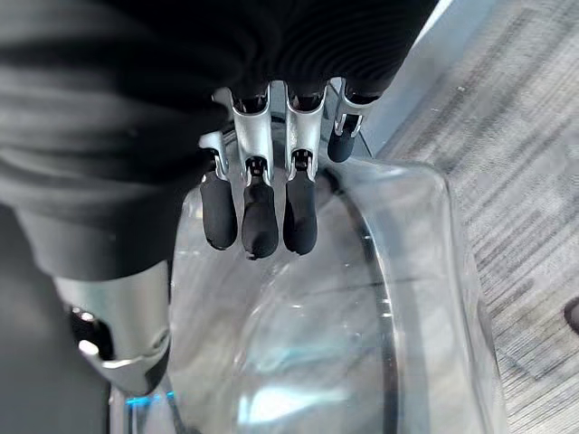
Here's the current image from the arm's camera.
1. Is pixel 60,335 farther from the camera than pixel 318,99, or is it the other way around?
pixel 60,335
2. 30 cm: is pixel 471,166 farther than that from the camera? Write 1 for yes and 0 for no.
1
3. Pixel 312,182 — depth? In centimetres, please. No need to be exact.
approximately 15 cm
4. I'd like the distance from the camera to pixel 351,136. In centimetres, please. No need to be exact.
approximately 15 cm
5. Estimate the camera's range to pixel 489,61. In centimetres, please. No need to be exact.
approximately 48 cm
6. How far is pixel 60,335 away from pixel 318,99? In centimetres, please. No need to be exact.
approximately 20 cm
7. What depth would a depth sensor at the camera report for pixel 401,147? In centimetres, please. No need to be exact.
approximately 56 cm
